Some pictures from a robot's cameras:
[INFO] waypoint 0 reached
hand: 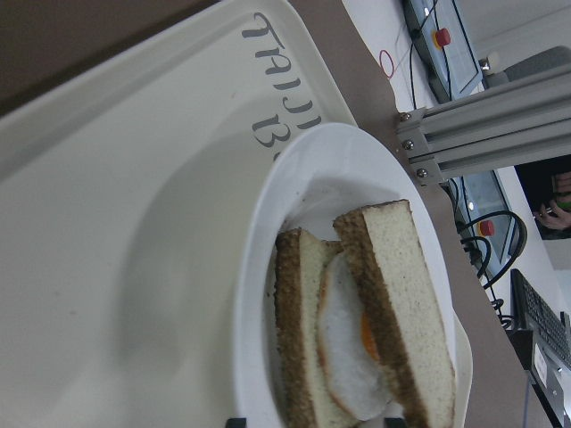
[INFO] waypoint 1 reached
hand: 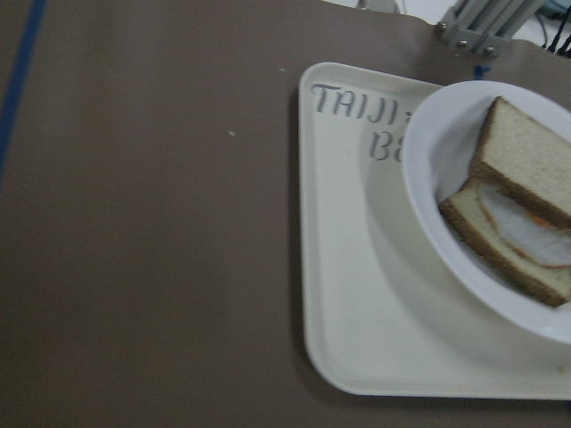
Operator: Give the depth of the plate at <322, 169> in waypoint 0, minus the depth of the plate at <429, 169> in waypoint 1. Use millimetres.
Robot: -113
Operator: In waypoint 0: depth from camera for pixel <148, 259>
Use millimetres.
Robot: 180
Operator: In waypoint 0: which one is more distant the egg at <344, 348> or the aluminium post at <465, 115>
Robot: aluminium post
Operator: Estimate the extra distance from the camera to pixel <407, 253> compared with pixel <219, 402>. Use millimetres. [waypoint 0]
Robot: 52
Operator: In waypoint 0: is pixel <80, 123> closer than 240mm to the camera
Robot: Yes.
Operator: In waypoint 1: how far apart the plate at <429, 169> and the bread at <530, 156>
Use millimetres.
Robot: 78
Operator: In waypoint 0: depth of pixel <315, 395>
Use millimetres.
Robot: 190
